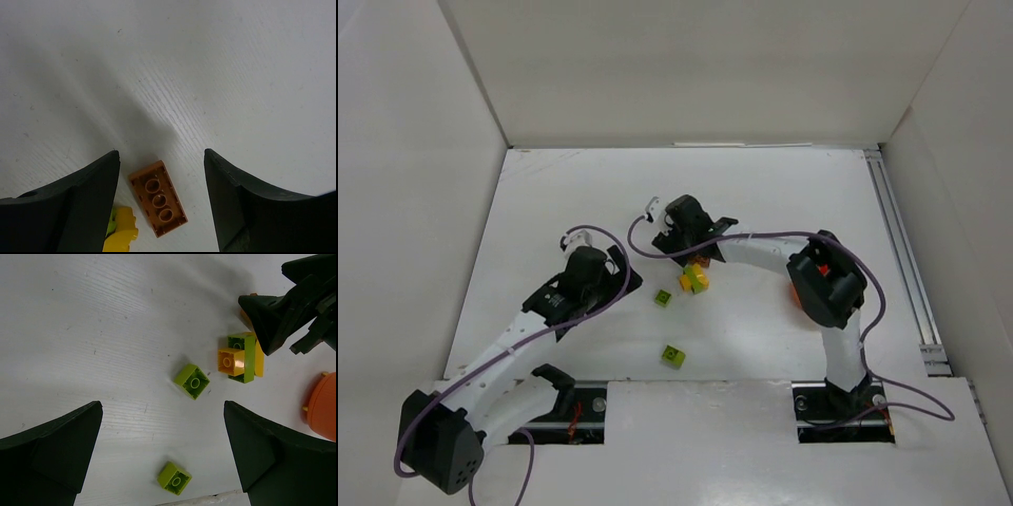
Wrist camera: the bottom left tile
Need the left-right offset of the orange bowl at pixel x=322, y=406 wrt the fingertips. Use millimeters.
307 millimeters to the right or so.
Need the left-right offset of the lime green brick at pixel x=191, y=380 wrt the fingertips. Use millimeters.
33 millimeters to the right or so.
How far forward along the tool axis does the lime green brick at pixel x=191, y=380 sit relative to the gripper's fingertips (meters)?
0.075 meters forward.
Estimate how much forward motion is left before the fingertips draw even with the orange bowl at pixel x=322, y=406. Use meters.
About 0.133 meters along the axis.
